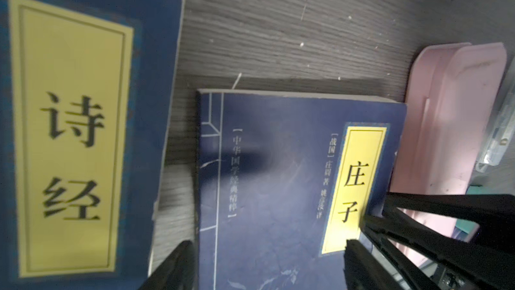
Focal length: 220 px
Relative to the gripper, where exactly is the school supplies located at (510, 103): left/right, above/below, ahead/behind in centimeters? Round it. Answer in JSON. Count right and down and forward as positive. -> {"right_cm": 29, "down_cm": 0, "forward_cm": 18}
